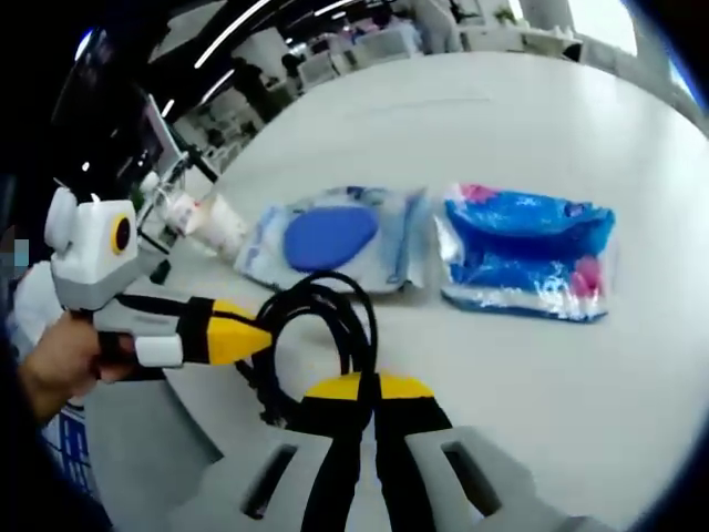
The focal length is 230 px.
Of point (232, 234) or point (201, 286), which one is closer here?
point (232, 234)

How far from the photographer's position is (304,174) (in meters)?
0.332

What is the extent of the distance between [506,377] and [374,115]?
43.3cm

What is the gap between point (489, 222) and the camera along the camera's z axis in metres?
0.137

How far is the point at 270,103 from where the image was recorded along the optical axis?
249.8 cm

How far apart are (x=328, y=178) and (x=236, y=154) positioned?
84.13 inches

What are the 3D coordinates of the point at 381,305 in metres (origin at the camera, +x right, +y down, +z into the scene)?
(0.012, 0.026, 0.174)

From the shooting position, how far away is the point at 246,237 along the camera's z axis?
278 mm

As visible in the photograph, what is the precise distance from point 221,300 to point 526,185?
283 millimetres

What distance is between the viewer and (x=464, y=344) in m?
0.136

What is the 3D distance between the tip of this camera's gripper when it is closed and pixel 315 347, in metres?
0.071

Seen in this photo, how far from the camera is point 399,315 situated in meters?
0.164

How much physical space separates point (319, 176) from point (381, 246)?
0.584ft

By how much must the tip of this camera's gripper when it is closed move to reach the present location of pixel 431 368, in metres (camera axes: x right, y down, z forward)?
(0.031, 0.008, 0.009)

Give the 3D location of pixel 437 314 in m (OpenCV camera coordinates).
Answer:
(0.049, 0.030, 0.154)

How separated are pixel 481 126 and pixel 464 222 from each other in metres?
0.206

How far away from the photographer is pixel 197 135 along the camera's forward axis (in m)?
3.244

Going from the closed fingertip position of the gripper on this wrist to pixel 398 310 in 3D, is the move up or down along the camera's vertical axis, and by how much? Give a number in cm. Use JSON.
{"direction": "up", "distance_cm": 2.6}

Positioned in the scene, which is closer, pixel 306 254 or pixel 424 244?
pixel 424 244

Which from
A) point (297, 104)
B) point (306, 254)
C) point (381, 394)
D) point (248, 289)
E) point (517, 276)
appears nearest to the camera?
point (381, 394)

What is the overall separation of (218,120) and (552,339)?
5132mm

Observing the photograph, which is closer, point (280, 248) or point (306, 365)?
point (306, 365)

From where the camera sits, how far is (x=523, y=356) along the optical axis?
11.6 cm

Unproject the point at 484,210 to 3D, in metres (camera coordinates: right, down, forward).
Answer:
(0.085, -0.043, 0.149)

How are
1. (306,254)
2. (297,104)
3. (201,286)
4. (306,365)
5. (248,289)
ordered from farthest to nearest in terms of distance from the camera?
1. (297,104)
2. (201,286)
3. (248,289)
4. (306,254)
5. (306,365)

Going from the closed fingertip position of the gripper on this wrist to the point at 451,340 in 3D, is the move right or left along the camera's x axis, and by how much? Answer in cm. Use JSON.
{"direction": "right", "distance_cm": 4.4}

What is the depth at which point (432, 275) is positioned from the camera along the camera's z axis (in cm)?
17.0
